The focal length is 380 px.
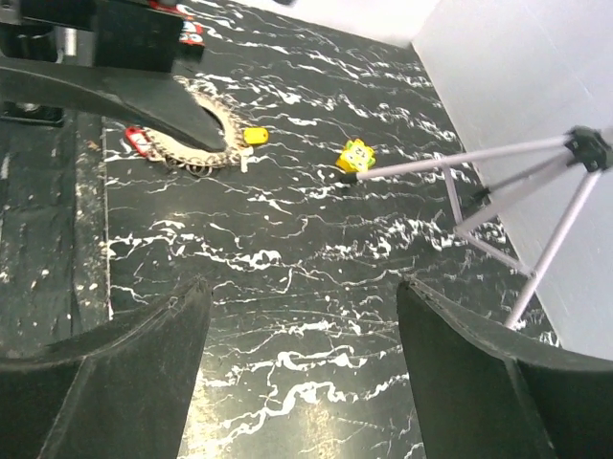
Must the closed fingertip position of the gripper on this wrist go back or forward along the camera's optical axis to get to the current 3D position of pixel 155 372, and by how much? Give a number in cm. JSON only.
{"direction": "back", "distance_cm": 5.6}

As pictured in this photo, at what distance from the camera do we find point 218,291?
1.443ft

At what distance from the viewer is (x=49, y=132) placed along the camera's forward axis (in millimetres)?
445

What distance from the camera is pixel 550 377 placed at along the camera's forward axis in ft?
0.181

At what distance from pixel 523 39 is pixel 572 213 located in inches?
17.56

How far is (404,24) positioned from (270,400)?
2.989ft

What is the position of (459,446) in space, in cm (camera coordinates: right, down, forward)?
(3.6, 5.0, 8.8)

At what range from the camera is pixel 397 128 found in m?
0.748

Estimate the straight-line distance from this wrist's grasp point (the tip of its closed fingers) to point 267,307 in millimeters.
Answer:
319

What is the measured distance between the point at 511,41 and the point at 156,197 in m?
0.732

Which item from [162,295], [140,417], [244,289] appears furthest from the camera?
[244,289]

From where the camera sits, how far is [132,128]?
0.487 meters

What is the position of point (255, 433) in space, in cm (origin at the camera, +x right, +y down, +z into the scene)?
(-5.3, 20.7, 38.6)

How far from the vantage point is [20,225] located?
0.384 meters

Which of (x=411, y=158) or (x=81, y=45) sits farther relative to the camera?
(x=411, y=158)

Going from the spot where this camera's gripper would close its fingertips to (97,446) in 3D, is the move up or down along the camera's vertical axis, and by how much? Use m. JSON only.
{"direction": "down", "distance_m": 0.020}

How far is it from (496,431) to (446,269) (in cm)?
58.5

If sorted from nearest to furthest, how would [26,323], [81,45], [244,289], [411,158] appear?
1. [26,323]
2. [244,289]
3. [81,45]
4. [411,158]

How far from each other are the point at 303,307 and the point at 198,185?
210 millimetres

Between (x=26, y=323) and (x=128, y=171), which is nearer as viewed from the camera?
(x=26, y=323)

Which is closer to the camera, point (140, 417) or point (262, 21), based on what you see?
point (140, 417)

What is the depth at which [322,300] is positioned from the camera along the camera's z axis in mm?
493

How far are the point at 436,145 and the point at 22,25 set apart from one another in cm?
69.2

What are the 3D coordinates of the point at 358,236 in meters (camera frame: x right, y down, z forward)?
(0.079, 0.005, 0.572)

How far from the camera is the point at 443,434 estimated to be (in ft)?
0.319

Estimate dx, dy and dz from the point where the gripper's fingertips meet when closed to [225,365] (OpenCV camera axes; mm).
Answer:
(-87, 124, 256)

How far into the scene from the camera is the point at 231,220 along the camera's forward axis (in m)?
0.491
